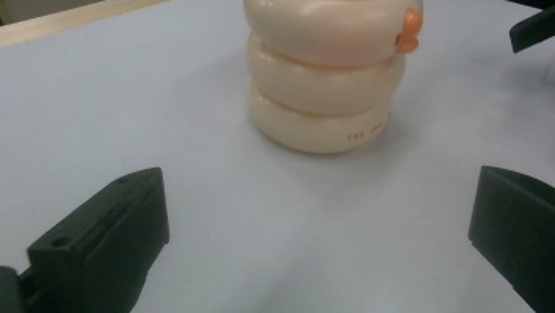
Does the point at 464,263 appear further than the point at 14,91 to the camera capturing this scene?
No

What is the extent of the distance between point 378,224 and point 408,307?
0.047 meters

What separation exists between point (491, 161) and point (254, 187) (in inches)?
6.42

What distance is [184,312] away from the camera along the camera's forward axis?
155mm

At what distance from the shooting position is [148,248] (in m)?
0.081

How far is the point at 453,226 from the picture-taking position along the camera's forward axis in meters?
0.191

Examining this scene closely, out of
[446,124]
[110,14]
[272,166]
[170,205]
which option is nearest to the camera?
[170,205]

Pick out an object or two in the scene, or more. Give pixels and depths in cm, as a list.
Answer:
- cup [330,58]: 17.4 cm

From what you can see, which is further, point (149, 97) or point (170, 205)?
point (149, 97)

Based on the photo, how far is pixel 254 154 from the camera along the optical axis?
0.227 meters

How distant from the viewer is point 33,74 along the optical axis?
0.931 ft

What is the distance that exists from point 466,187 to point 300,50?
136 mm

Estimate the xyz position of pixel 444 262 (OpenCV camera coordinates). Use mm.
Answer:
(88, 56, 175)

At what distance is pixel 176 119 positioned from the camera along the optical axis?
0.817 feet

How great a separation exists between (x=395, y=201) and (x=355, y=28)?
103 millimetres

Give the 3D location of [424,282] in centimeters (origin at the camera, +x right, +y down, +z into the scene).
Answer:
(7.3, 6.3, 16.7)

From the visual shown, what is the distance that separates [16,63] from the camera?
29.4 centimetres

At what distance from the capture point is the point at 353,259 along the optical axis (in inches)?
6.90
